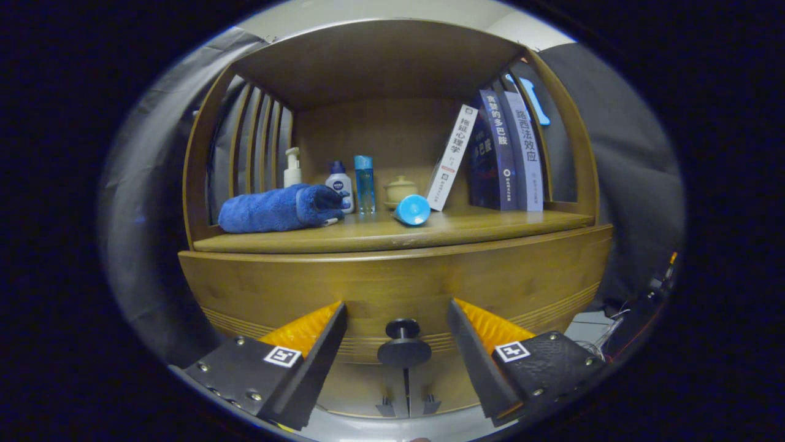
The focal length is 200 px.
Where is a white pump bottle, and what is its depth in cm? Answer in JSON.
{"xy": [292, 169], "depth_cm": 38.6}
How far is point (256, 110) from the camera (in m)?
0.260
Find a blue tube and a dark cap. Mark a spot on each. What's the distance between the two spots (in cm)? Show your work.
Blue tube: pixel (412, 210), depth ≈ 19.4 cm
Dark cap: pixel (337, 167), depth ≈ 42.6 cm
Gap in the image plane ≈ 20.7 cm
Depth gap = 42.6 − 19.4 = 23.2 cm
Straight-line distance = √(gap in the image plane² + depth gap²) = √(20.7² + 23.2²) = 31.1 cm
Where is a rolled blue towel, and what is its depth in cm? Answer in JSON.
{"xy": [276, 210], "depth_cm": 21.0}
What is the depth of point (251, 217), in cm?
20.8
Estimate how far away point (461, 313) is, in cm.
11.8
